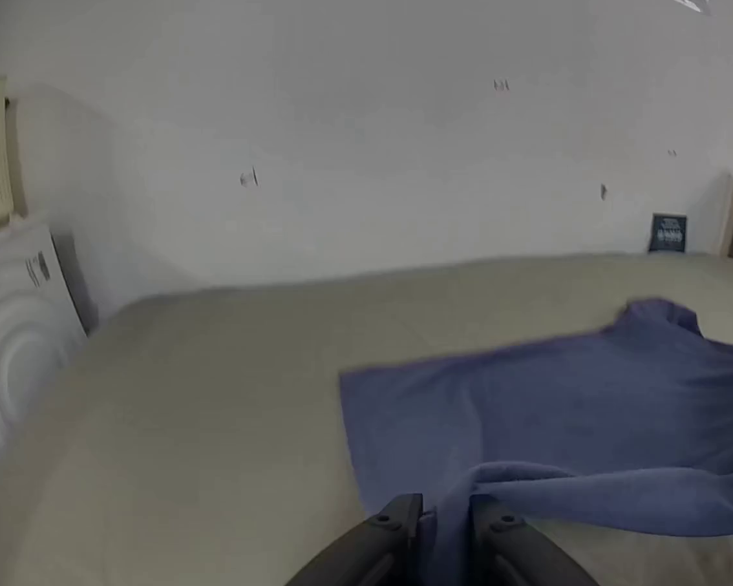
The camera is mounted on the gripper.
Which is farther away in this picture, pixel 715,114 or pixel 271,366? pixel 715,114
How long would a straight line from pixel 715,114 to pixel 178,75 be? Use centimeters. 162.3
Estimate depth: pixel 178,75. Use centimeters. 79.5
